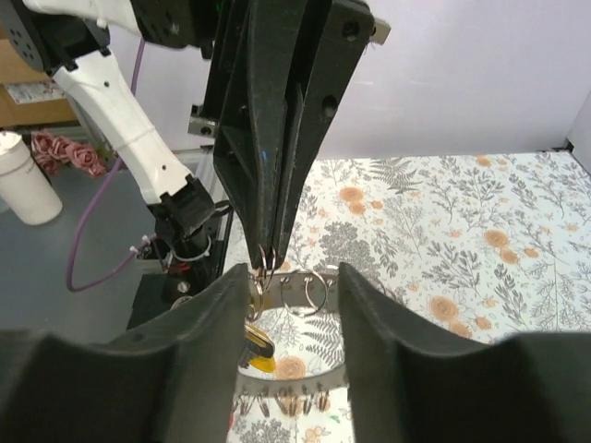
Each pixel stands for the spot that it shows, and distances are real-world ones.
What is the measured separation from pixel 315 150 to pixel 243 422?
38.2 centimetres

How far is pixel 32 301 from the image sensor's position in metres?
0.574

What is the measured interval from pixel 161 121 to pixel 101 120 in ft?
1.174

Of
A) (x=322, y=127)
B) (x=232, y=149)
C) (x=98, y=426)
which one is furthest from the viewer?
(x=232, y=149)

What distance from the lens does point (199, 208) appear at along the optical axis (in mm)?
531

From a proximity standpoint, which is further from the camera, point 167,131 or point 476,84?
point 167,131

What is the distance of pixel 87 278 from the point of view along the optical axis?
0.601 metres

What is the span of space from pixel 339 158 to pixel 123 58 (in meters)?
0.497

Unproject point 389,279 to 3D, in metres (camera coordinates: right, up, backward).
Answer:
(0.146, -0.084, -0.566)

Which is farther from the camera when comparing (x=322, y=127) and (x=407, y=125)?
(x=407, y=125)

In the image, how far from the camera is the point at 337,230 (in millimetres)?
645

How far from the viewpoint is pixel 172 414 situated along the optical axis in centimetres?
5.8

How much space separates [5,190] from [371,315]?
0.762m

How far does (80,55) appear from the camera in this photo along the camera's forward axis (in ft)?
1.387

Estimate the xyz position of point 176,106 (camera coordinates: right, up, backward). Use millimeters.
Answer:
(-255, 255, -773)

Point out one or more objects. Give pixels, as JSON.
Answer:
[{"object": "yellow key", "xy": [262, 362]}]

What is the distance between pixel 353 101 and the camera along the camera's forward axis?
0.763 metres

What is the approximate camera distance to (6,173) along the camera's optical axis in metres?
0.611
